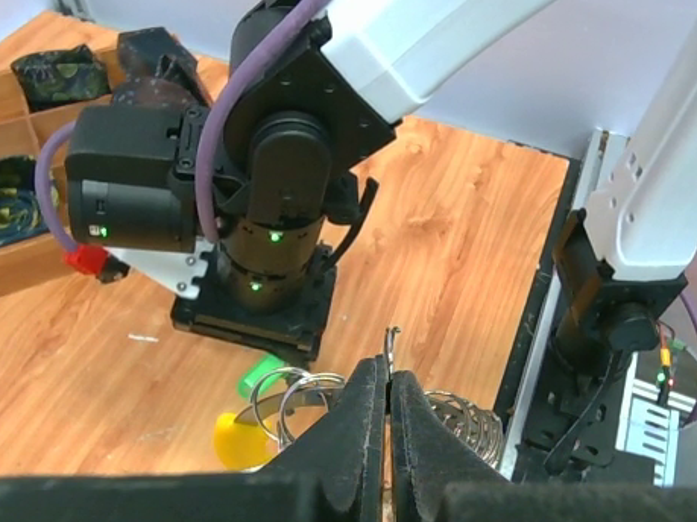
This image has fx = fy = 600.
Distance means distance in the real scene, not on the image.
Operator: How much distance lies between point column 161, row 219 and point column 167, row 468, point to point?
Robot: Roughly 22.8cm
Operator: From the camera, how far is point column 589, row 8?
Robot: Roughly 60.3cm
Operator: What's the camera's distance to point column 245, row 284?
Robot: Roughly 35.5cm
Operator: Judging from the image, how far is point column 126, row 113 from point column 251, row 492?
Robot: Roughly 29.1cm
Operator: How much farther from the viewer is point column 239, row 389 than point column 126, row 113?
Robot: Roughly 18.3cm
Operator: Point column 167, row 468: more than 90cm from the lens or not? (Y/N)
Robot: N
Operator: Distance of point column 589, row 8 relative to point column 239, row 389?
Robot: Roughly 50.6cm
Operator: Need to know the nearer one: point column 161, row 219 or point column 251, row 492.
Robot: Point column 251, row 492
